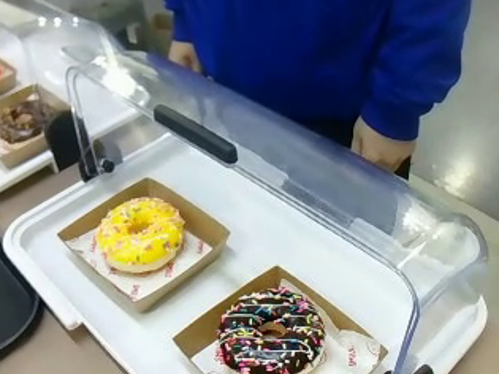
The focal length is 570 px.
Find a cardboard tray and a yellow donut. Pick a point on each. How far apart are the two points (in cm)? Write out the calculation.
Cardboard tray: at (201, 222), depth ≈ 60.1 cm
Yellow donut: at (141, 230), depth ≈ 60.7 cm
Gap in the image plane ≈ 6.5 cm
Depth gap = 60.7 − 60.1 = 0.6 cm
Distance = √(gap in the image plane² + depth gap²) = √(6.5² + 0.6²) = 6.5 cm
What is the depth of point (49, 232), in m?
0.639
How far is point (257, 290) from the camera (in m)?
0.533
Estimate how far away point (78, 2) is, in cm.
235.5
